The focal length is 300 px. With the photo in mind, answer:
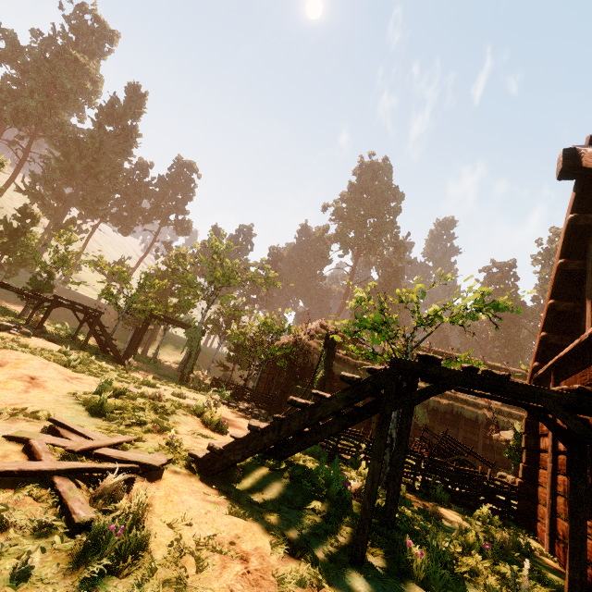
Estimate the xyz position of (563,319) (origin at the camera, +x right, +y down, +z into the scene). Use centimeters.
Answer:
(660, 58, 729)

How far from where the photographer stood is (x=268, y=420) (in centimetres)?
1310

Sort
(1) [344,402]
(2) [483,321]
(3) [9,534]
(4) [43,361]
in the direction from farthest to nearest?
(2) [483,321] > (4) [43,361] > (1) [344,402] > (3) [9,534]

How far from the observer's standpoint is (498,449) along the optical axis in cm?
1775

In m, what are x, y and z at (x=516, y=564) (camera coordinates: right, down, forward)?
(3.30, 4.02, 4.43)

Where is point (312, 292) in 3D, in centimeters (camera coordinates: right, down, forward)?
(360, -72, 6575)

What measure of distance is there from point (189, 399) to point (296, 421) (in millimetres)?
9071

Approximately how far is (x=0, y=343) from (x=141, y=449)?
23.5 feet

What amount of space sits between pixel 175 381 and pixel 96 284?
5096 centimetres

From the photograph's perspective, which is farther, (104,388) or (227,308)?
(227,308)

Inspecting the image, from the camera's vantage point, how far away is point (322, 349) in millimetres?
9766

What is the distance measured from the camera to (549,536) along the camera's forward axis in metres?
5.64

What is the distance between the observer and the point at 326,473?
469cm

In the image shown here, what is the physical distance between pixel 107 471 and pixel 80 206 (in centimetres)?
5062

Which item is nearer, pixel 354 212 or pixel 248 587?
pixel 248 587

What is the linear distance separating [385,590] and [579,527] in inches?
99.3

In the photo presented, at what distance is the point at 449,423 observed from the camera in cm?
1848

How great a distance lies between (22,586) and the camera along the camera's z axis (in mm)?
1831

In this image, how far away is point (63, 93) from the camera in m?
39.3

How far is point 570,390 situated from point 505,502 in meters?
6.66

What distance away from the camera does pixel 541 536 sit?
6.36 metres

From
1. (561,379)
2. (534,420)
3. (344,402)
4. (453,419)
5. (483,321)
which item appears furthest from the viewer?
(483,321)

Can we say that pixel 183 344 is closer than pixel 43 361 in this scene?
No
